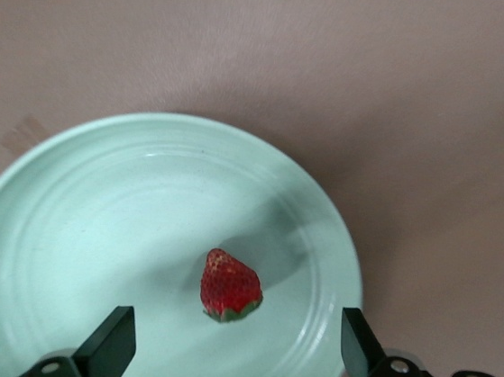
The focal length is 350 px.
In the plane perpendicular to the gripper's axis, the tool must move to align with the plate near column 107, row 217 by 0.07 metres left and 0.04 metres up.
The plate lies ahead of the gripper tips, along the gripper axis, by 0.02 metres.
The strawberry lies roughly 0.01 metres from the fingertips.
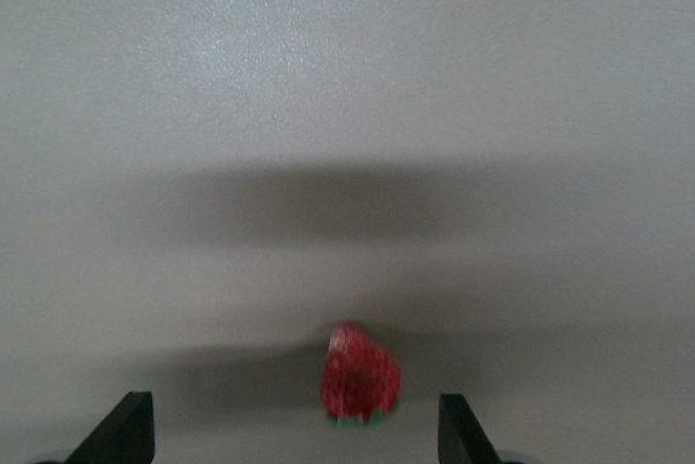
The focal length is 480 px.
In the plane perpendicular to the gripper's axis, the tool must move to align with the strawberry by 0.02 metres right and 0.00 metres up.
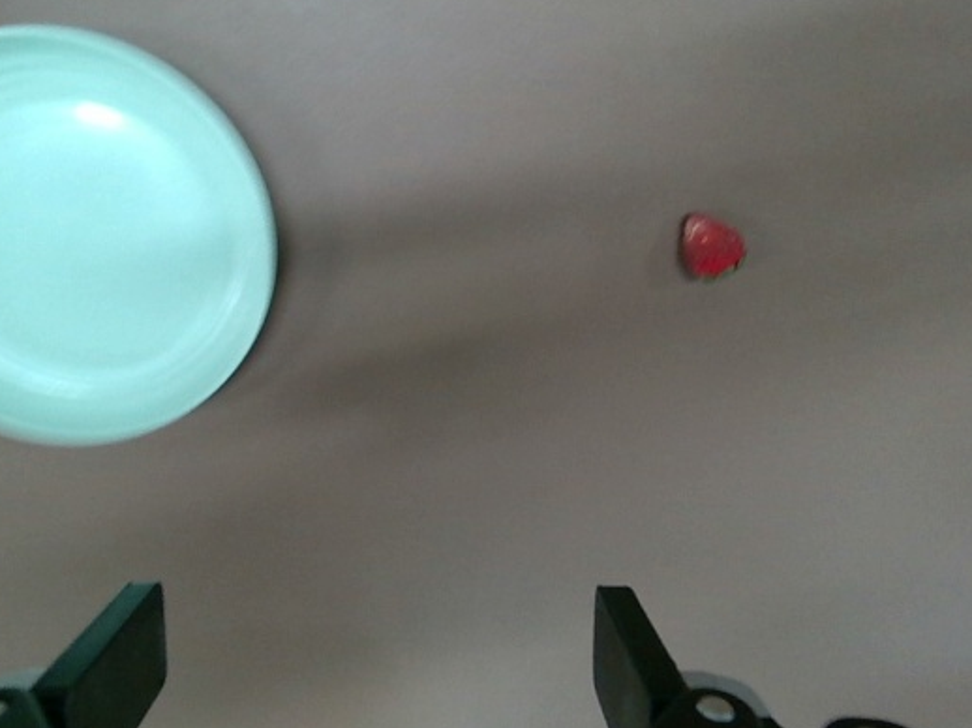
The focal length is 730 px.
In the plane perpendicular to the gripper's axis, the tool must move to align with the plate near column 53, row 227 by 0.18 metres left and 0.09 metres up.
